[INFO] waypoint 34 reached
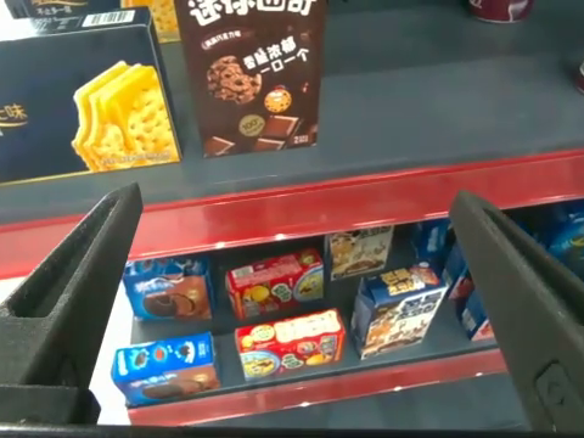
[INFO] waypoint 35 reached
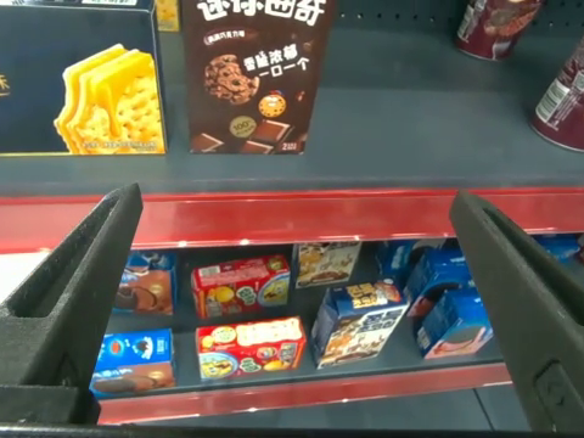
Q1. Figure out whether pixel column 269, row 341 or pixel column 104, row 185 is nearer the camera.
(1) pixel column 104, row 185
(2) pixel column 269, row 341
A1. 1

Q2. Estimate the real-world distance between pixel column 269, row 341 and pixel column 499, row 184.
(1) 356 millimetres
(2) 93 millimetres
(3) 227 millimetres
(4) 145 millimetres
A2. 1

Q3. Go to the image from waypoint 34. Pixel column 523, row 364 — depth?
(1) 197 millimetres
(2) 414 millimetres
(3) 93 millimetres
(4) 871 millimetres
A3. 3

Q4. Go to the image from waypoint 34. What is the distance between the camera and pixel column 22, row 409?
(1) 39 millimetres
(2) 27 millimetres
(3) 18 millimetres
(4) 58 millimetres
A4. 4

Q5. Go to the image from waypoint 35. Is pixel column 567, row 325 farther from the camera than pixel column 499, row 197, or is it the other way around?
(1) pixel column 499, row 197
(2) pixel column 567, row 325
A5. 1

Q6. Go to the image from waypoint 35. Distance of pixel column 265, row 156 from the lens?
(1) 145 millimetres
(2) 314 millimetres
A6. 2

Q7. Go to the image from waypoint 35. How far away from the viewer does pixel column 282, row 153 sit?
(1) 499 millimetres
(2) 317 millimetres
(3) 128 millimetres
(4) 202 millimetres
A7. 2

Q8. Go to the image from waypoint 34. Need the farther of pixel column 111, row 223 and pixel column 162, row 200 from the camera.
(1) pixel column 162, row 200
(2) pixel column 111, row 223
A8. 1

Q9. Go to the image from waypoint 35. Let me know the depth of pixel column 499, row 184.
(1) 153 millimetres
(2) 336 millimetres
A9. 2

